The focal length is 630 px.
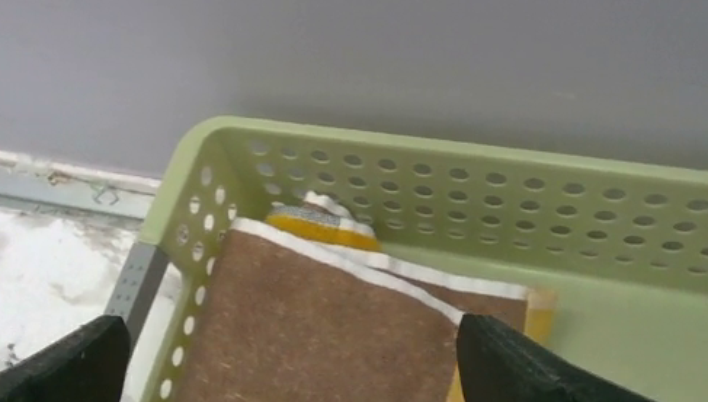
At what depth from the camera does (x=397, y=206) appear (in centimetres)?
28.6

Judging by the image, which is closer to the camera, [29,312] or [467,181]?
[467,181]

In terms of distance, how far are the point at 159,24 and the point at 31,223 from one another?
0.184 m

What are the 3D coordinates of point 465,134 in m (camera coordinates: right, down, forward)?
(0.046, -0.027, 0.266)

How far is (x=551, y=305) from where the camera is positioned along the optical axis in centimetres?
28.6

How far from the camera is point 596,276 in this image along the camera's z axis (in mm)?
296

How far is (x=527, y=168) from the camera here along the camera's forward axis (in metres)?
0.244

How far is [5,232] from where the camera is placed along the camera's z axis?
36.2 centimetres

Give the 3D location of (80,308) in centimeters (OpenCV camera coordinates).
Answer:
(-14.8, 5.8, 33.0)

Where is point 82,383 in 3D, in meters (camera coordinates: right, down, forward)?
(-0.047, 0.031, 0.104)

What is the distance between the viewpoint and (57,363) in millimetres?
104

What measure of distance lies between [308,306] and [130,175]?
6.86 inches

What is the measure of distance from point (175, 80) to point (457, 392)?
0.175m

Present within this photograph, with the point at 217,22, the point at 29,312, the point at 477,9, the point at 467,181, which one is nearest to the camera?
the point at 477,9

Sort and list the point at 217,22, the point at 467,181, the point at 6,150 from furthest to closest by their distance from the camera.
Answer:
the point at 6,150 → the point at 467,181 → the point at 217,22

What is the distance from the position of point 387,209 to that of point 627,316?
0.391ft

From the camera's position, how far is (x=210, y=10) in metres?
0.231

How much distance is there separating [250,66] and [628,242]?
6.82 inches

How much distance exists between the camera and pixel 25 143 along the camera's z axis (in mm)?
374

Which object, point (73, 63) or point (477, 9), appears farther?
point (73, 63)

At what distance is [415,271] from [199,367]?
0.315 ft

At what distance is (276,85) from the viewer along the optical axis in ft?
0.868
